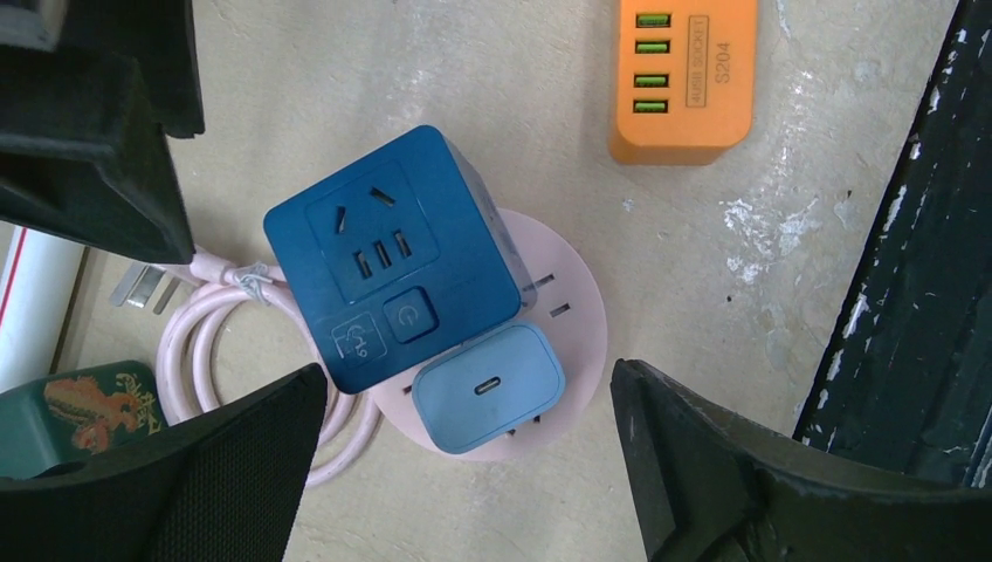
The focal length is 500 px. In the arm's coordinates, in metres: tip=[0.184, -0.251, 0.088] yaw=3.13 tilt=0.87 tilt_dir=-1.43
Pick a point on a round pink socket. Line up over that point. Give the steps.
Round pink socket: pixel (570, 299)
Spot straight below the gripper: (476, 367)
Error right in the picture ~ 0.025 m
Error up in the picture ~ 0.020 m
Picture right, in the arm's axes = (cos(yaw), sin(yaw)) = (cos(3.13), sin(3.13)) = (-1.000, 0.012)
Picture up, in the arm's axes = (-sin(yaw), cos(yaw)) = (-0.012, -1.000)
Move = error right * picture right + error up * picture up = 0.025 * (-1.000, 0.012) + 0.020 * (-0.012, -1.000) = (-0.025, -0.020) m
New position = tip + move = (0.184, -0.251) + (-0.025, -0.020) = (0.159, -0.271) m
Distance to move = sqrt((-0.025)**2 + (-0.020)**2) = 0.032 m
Lined up before moving (within 0.02 m)? 0.032 >= 0.02, so no
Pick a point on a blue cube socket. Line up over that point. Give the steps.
Blue cube socket: pixel (391, 240)
Spot straight below the gripper: (476, 367)
Error right in the picture ~ -0.021 m
Error up in the picture ~ 0.037 m
Picture right, in the arm's axes = (cos(yaw), sin(yaw)) = (cos(3.13), sin(3.13)) = (-1.000, 0.012)
Picture up, in the arm's axes = (-sin(yaw), cos(yaw)) = (-0.012, -1.000)
Move = error right * picture right + error up * picture up = -0.021 * (-1.000, 0.012) + 0.037 * (-0.012, -1.000) = (0.021, -0.037) m
New position = tip + move = (0.184, -0.251) + (0.021, -0.037) = (0.205, -0.288) m
Distance to move = sqrt(0.021**2 + (-0.037)**2) = 0.043 m
Lined up before moving (within 0.02 m)? 0.043 >= 0.02, so no
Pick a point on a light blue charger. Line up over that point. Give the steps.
Light blue charger: pixel (490, 385)
Spot straight below the gripper: (476, 367)
Error right in the picture ~ 0.005 m
Error up in the picture ~ -0.004 m
Picture right, in the arm's axes = (cos(yaw), sin(yaw)) = (cos(3.13), sin(3.13)) = (-1.000, 0.012)
Picture up, in the arm's axes = (-sin(yaw), cos(yaw)) = (-0.012, -1.000)
Move = error right * picture right + error up * picture up = 0.005 * (-1.000, 0.012) + (-0.004) * (-0.012, -1.000) = (-0.005, 0.004) m
New position = tip + move = (0.184, -0.251) + (-0.005, 0.004) = (0.179, -0.247) m
Distance to move = sqrt((-0.005)**2 + 0.004**2) = 0.006 m
Lined up before moving (within 0.02 m)? 0.006 < 0.02, so yes
